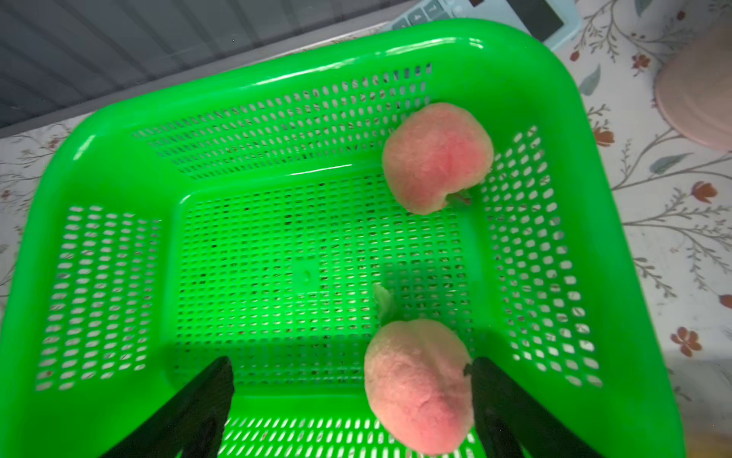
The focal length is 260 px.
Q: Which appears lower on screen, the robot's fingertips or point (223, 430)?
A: point (223, 430)
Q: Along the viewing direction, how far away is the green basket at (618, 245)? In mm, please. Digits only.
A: 118
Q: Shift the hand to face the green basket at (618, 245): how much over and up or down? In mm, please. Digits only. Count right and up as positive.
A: [121, 27]
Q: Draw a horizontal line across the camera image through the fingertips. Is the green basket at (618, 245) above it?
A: yes
